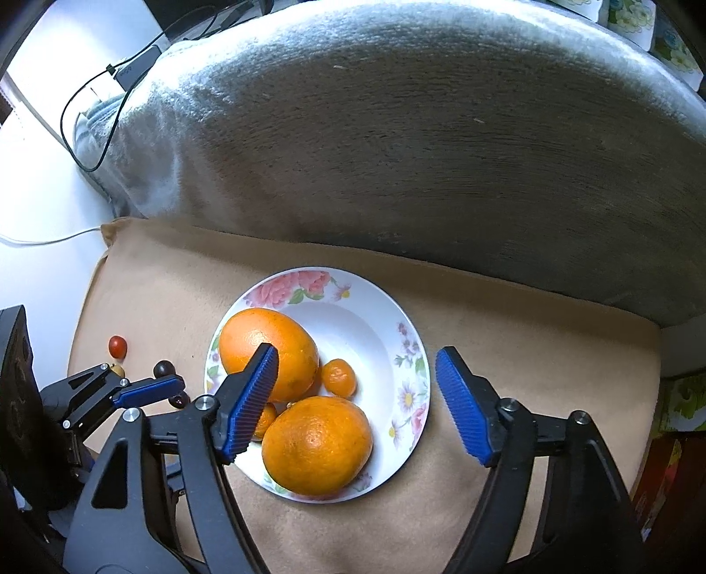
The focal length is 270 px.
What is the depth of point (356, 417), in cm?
14.4
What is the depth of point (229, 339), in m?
0.168
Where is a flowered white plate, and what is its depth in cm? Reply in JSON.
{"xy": [351, 319], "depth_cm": 20.2}
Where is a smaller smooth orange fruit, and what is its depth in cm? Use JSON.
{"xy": [336, 375], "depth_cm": 18.1}
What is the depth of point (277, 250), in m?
0.252
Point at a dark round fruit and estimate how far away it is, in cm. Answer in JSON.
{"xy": [163, 367], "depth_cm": 22.6}
